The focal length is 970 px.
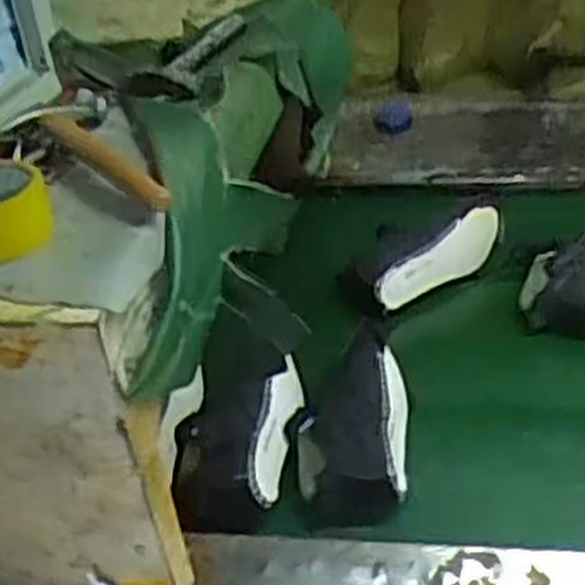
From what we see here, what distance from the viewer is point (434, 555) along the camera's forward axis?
0.922 metres

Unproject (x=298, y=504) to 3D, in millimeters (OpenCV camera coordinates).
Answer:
(6, 230, 1047)

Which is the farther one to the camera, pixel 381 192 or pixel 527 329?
pixel 381 192

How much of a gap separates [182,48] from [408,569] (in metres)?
0.624

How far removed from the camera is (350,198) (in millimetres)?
1467

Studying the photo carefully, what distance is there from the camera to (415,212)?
4.894 feet

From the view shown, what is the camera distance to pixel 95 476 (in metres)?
0.814

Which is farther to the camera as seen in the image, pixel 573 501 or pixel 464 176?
pixel 464 176

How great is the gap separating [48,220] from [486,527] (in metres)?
0.564

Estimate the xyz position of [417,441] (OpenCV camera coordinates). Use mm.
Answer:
(140, 166, 1073)

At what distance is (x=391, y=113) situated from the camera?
1680 mm

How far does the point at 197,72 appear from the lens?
3.458 feet

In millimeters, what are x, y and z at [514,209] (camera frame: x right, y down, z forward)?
(332, -124, 1445)

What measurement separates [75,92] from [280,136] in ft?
0.904

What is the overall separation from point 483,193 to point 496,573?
2.412 feet

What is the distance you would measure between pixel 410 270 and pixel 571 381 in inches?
10.46

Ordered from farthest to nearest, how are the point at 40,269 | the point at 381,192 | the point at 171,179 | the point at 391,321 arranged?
the point at 381,192 > the point at 391,321 > the point at 171,179 > the point at 40,269

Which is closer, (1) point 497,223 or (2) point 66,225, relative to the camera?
(2) point 66,225

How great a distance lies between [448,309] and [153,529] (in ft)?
1.999

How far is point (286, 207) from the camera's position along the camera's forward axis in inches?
40.03

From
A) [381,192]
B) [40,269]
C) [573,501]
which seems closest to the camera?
[40,269]

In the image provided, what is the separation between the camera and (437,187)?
4.969ft

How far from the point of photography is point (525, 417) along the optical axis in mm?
1113
